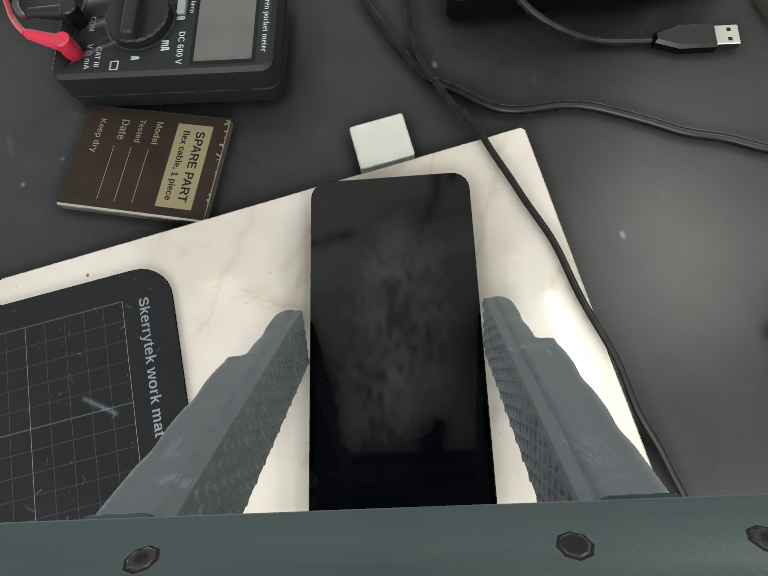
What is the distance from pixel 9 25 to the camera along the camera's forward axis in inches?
12.37

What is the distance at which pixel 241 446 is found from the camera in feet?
0.420

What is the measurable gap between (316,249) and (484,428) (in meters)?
0.104

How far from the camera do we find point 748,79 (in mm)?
264

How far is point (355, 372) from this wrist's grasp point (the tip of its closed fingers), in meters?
0.023

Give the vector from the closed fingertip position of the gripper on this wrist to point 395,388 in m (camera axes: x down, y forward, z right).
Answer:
(0.023, -0.002, 0.001)

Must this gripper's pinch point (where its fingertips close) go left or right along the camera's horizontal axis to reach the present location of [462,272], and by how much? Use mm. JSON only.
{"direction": "right", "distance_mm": 30}

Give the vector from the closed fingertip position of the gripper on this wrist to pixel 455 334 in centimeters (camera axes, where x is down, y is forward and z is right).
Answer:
(0.2, 0.2, 2.6)

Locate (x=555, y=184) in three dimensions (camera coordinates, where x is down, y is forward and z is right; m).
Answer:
(-0.053, 0.258, 0.088)

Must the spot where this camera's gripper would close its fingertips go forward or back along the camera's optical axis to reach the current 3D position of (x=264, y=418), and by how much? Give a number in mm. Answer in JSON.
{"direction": "back", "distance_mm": 60}

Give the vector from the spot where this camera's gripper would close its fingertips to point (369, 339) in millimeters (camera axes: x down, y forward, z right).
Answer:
(4, 4, -10)

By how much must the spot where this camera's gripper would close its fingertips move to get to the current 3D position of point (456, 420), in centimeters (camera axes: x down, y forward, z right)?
(3.5, -0.8, 2.5)

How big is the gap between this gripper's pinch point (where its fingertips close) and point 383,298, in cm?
1.6

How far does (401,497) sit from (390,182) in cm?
13.4

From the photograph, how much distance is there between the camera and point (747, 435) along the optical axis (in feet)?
0.724

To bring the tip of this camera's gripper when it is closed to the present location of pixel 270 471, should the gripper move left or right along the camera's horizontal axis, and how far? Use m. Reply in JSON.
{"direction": "left", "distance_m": 0.055}

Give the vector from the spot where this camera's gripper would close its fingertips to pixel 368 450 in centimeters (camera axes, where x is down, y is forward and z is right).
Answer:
(4.7, -0.8, -1.0)

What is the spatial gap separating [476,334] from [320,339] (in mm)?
65

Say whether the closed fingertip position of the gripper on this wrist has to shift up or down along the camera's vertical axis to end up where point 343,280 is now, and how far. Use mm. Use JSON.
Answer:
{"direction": "up", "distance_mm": 21}

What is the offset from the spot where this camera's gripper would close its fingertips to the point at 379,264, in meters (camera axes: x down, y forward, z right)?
(-0.028, 0.013, -0.006)
